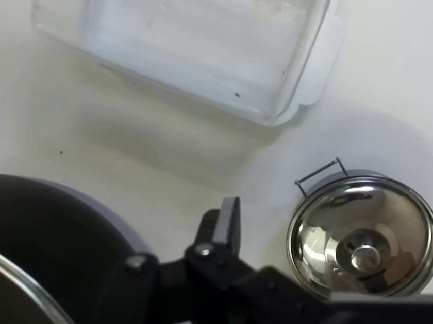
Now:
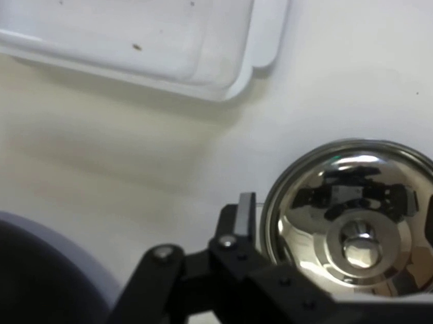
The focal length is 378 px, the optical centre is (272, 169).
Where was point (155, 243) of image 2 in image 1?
[192, 227]
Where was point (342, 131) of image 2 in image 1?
[357, 160]
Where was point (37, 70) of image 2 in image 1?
[116, 75]
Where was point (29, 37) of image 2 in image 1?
[115, 48]
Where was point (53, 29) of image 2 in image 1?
[137, 44]
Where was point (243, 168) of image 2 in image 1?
[275, 178]
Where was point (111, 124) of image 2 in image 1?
[172, 128]
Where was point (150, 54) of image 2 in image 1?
[216, 78]
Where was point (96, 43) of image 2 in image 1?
[172, 62]
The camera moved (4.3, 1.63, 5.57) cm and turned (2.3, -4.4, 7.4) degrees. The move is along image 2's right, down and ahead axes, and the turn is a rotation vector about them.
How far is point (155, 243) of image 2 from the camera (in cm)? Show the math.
Match in image 1: (192, 227)
Lens distortion: small
With the camera's turn undone = (192, 227) rotated by (-2.3, 4.4, -7.4) degrees = (230, 250)
Disparity in x = 230 - 155 = 75 px
Pixels from centre = 230 - 272 = -42 px
Depth = (focal length · move right - pixels from centre · move ahead) / disparity = (378 · 4.3 - (-42) · 5.57) / 75 = (1625.4 - (-233.94)) / 75 = 1859.34 / 75 = 24.8 cm
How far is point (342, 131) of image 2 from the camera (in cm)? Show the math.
Match in image 1: (357, 160)
Lens distortion: small
With the camera's turn undone = (357, 160) rotated by (-2.3, 4.4, -7.4) degrees = (387, 162)
Disparity in x = 387 - 342 = 45 px
Pixels from centre = 387 - 272 = 115 px
Depth = (focal length · move right - pixels from centre · move ahead) / disparity = (378 · 4.3 - 115 · 5.57) / 45 = (1625.4 - 640.55) / 45 = 984.85 / 45 = 21.9 cm
